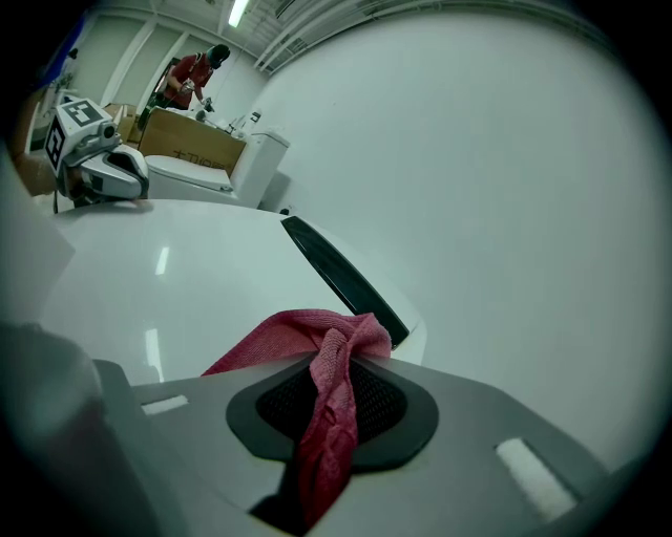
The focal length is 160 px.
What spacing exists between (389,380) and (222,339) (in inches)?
4.47

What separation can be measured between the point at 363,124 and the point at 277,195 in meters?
0.551

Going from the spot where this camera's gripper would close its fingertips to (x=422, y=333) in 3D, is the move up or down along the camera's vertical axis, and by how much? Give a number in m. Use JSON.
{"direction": "down", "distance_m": 0.041}

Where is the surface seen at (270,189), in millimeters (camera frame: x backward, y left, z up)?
(-843, 385, 486)

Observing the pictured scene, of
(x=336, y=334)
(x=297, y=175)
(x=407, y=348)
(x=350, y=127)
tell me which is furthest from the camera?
(x=297, y=175)

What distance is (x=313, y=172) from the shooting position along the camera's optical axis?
25.35 inches

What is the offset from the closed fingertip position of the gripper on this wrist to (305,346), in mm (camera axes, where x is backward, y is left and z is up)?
(-13, 17, -9)

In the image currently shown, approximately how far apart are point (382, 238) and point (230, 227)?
379 mm

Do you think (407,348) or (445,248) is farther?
(445,248)

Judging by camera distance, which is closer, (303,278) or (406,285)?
(303,278)

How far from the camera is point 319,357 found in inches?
3.61

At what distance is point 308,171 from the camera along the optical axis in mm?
665

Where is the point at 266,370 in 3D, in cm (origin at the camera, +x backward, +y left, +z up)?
(-7.1, 3.6, -5.3)

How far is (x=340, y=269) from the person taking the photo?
0.230 meters

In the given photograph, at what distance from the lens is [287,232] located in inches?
11.05

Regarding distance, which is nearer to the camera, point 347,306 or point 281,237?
point 347,306

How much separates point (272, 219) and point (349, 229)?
0.278 meters

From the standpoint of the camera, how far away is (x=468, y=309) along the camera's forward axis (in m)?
0.298

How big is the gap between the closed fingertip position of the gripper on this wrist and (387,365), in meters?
0.046

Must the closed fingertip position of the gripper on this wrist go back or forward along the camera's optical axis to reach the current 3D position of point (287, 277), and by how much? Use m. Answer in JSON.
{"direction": "forward", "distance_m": 0.079}

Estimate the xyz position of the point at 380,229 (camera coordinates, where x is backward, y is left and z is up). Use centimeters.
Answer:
(-45.0, -13.5, 12.3)

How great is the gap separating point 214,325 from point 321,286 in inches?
5.02

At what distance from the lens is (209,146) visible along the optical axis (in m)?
0.645

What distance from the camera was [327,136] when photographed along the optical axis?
2.044 feet

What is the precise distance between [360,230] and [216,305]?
1.460 feet

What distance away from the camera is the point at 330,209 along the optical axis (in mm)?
568

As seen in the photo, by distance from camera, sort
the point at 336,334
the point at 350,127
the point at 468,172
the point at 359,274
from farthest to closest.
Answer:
the point at 350,127, the point at 468,172, the point at 359,274, the point at 336,334
